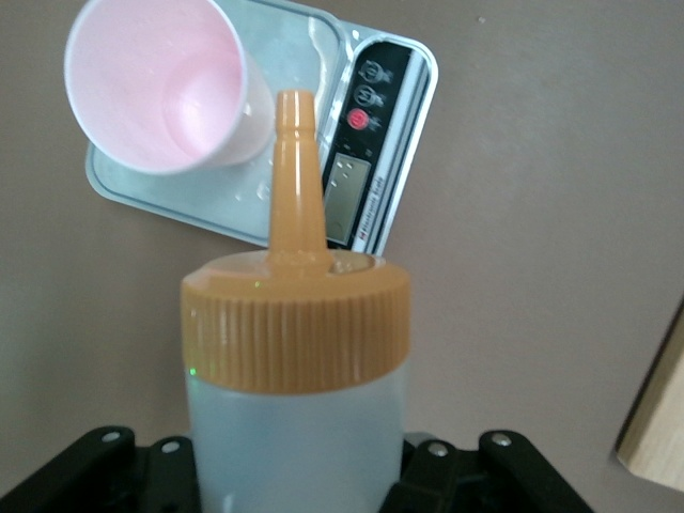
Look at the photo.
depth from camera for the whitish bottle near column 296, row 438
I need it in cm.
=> 7.5 centimeters
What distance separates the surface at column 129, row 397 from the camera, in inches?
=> 13.0 inches
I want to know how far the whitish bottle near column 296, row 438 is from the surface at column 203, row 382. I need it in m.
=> 0.020 meters
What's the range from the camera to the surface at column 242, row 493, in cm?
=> 8.3 centimeters
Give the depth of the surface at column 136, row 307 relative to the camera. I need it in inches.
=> 12.5 inches
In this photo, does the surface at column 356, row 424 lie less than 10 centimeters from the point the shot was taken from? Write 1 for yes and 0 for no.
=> 1
